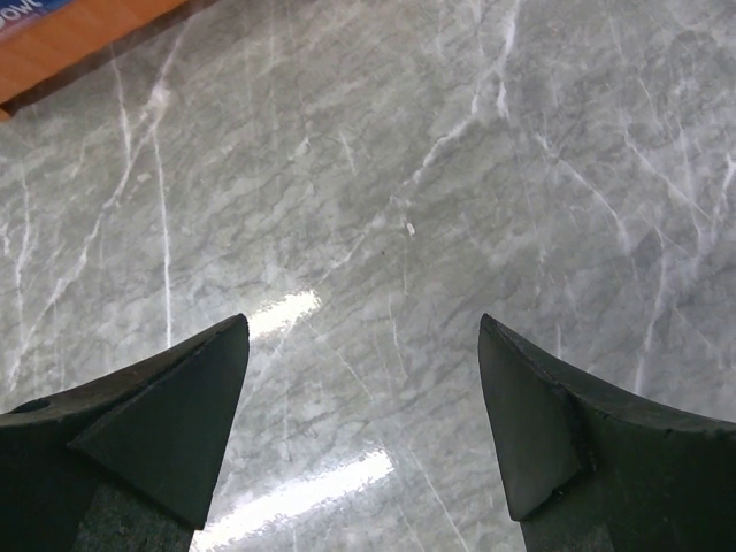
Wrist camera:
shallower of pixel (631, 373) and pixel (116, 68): pixel (631, 373)
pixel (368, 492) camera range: 10.3 in
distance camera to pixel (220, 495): 10.7 in
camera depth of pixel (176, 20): 11.5 in
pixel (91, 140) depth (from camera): 11.6 in
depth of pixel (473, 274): 10.3 in
